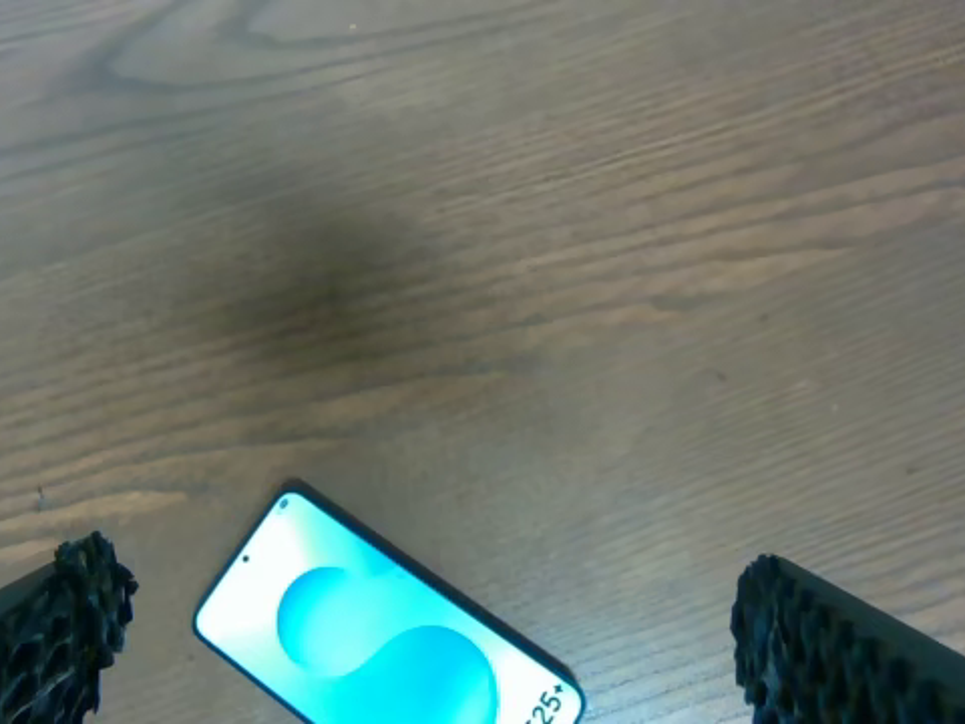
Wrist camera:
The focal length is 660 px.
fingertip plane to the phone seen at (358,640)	12 cm
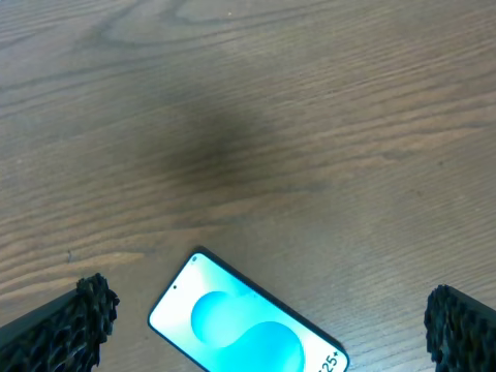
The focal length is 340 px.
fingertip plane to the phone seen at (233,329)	12 cm
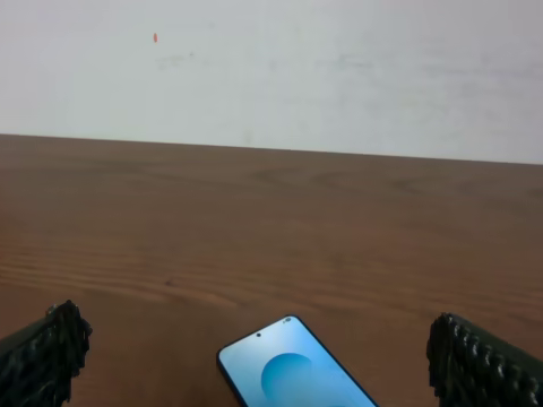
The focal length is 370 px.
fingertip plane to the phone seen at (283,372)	11 cm
